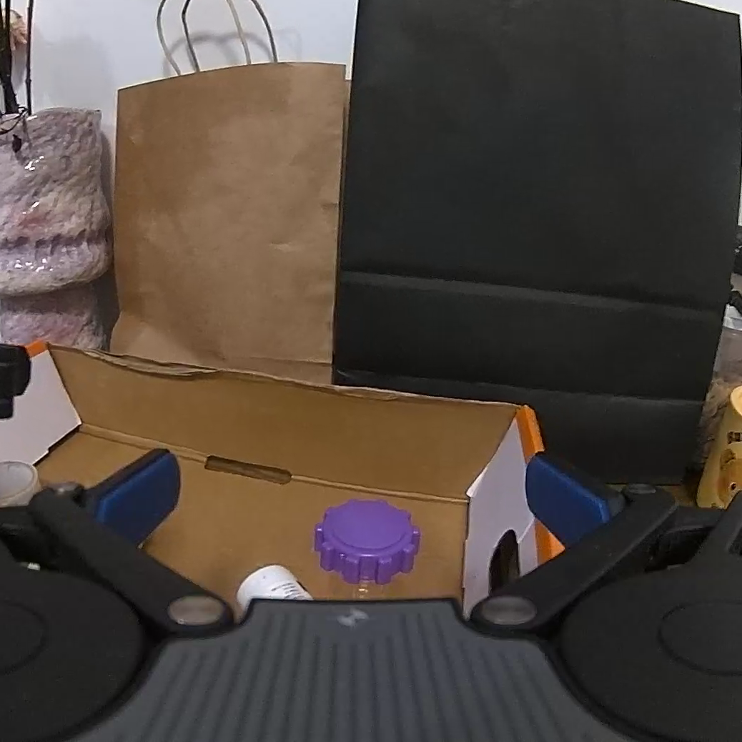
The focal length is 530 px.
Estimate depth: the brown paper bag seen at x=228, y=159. Around 36.6 centimetres.
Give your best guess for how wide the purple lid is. Around 5.3 centimetres.
